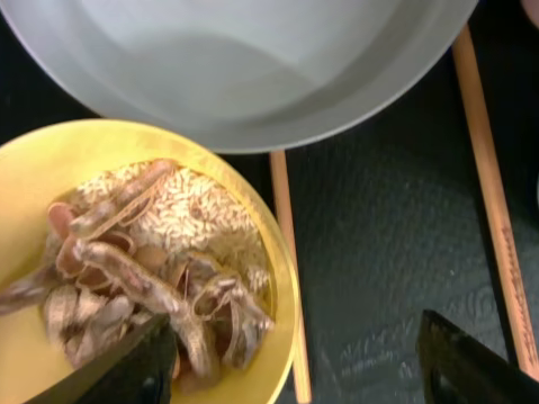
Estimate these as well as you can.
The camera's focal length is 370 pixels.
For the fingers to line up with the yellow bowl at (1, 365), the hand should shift 10.7 centimetres to the left.
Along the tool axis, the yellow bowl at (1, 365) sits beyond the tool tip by 2.1 centimetres.
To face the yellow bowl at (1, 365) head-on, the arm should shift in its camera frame down.
